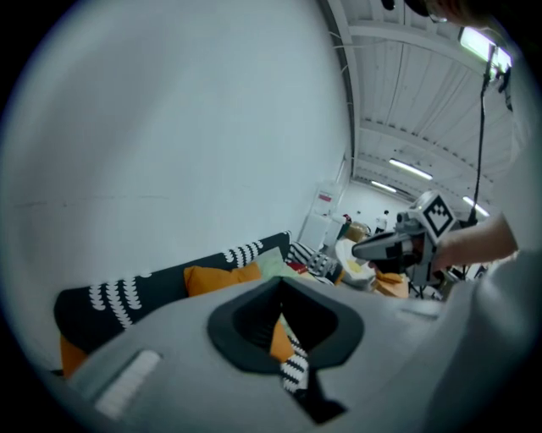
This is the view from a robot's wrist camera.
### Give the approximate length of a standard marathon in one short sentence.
A standard marathon is about 42.2 kilometres long.

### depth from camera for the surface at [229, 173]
52.1 cm

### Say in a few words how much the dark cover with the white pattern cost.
Can't tell from the photo.

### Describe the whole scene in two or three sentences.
A wide-angle view shows a large room with a plain pale wall and a ribbed, curved ceiling. Along the wall is a dark cover with white leaf-like patterns, with orange and patterned cushions or fabrics nearby. On the right, a person's hand holds a gripper-like device with a black-and-white square marker on it.

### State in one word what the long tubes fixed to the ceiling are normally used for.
Lighting

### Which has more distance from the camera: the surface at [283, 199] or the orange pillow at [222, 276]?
the surface at [283, 199]

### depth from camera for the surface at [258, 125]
52.8 cm

